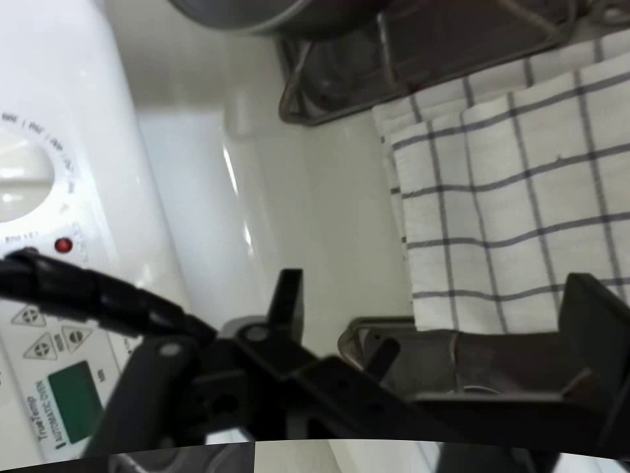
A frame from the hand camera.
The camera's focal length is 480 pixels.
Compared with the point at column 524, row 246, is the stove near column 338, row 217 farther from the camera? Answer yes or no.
yes

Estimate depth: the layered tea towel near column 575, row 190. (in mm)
291

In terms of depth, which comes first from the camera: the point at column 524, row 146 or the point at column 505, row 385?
point at column 524, row 146

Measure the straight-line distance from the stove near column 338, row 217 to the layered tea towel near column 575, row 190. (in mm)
180

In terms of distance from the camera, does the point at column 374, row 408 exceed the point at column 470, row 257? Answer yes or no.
no

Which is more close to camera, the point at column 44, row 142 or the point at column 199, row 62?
point at column 44, row 142

